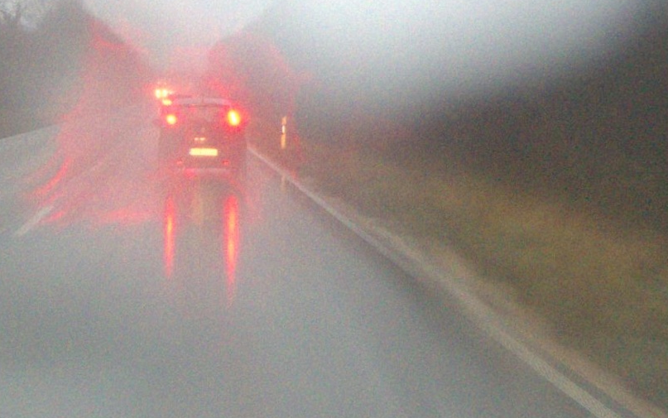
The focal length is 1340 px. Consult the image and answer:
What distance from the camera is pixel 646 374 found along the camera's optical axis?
772cm

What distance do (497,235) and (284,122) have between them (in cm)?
2158

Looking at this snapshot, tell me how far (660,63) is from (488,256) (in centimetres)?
938

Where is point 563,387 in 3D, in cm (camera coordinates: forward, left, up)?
(765, -126, -93)

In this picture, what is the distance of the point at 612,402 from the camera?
287 inches

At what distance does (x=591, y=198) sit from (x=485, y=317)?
13408 millimetres

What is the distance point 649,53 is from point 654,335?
43.2ft

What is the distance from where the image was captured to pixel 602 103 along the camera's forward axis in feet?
83.7

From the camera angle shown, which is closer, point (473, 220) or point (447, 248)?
point (447, 248)

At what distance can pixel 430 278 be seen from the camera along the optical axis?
11482mm

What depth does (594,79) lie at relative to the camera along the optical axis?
2507 cm

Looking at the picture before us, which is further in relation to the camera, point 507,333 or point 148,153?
point 148,153

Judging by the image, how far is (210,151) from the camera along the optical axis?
23861mm

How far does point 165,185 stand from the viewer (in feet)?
78.0

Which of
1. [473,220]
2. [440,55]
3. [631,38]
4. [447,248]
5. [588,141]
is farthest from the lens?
[440,55]

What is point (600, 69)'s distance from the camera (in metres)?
24.9

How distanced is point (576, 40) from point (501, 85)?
5.77 meters

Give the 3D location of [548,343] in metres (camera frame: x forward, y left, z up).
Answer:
(8.93, -1.38, -0.82)

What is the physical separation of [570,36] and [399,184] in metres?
4.88

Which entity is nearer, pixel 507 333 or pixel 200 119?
pixel 507 333

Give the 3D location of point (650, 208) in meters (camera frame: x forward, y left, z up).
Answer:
(21.09, -4.82, 0.03)

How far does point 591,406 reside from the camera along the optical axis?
734 cm

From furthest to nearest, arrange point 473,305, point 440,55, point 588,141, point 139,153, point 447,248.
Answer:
point 440,55 > point 588,141 > point 139,153 > point 447,248 > point 473,305
